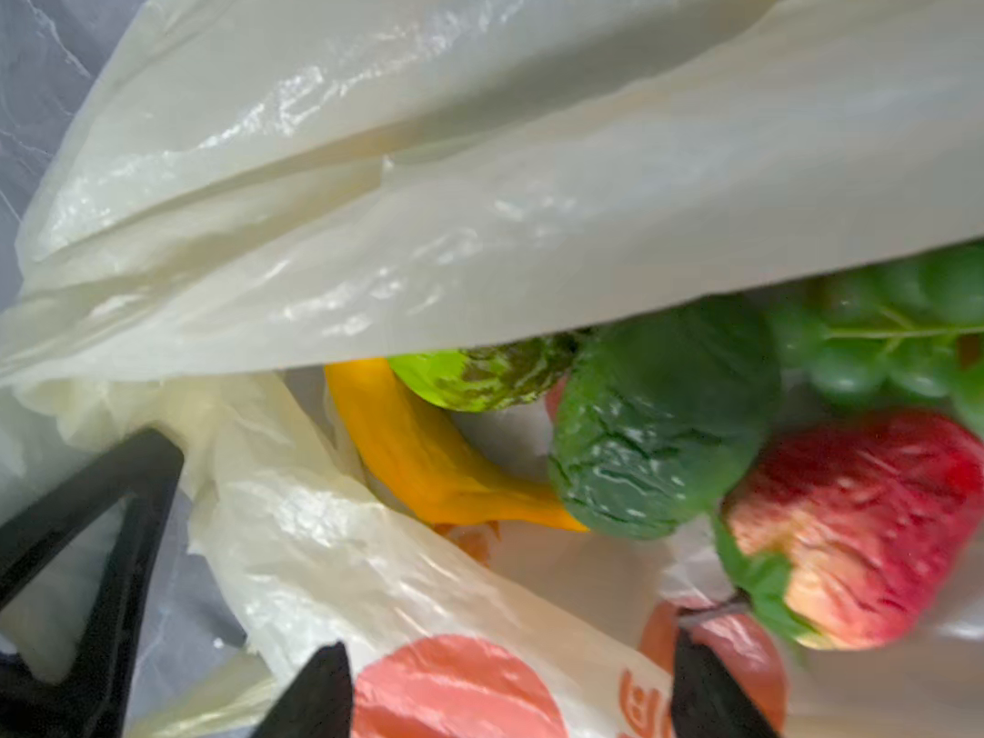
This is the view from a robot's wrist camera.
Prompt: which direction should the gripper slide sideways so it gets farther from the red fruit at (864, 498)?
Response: left

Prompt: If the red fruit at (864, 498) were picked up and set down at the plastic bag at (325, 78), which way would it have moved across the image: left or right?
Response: left

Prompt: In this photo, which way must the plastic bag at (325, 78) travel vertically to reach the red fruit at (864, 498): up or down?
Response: down

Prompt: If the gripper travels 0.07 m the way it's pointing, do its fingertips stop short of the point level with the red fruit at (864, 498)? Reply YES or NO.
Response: NO

